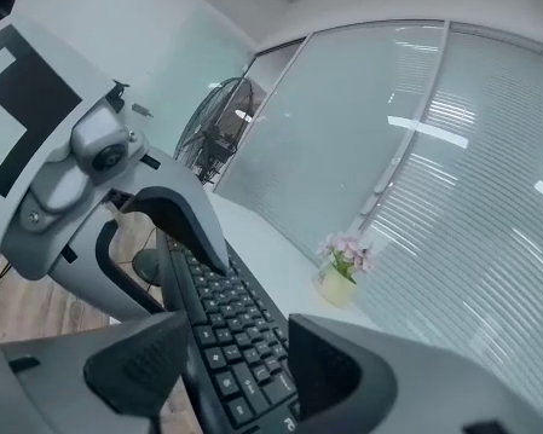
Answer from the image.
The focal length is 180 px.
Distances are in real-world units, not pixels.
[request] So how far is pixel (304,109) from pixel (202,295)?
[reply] 115.8 centimeters
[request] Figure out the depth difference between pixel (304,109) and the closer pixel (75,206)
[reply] 96.0 centimeters
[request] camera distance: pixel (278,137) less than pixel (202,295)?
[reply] no
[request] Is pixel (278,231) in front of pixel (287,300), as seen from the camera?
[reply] no
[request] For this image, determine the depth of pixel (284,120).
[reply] 110.8 centimeters
